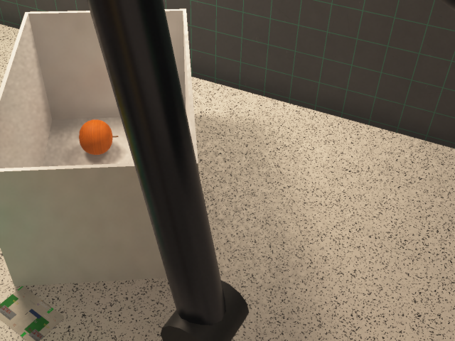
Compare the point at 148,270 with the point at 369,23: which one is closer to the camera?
the point at 148,270

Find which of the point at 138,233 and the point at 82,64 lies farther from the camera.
the point at 82,64

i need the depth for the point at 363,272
860 millimetres

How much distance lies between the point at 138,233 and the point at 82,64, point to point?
389 millimetres

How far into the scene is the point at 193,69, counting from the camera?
1243 millimetres

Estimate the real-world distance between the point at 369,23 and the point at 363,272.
435 millimetres

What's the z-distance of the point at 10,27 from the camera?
1342 millimetres

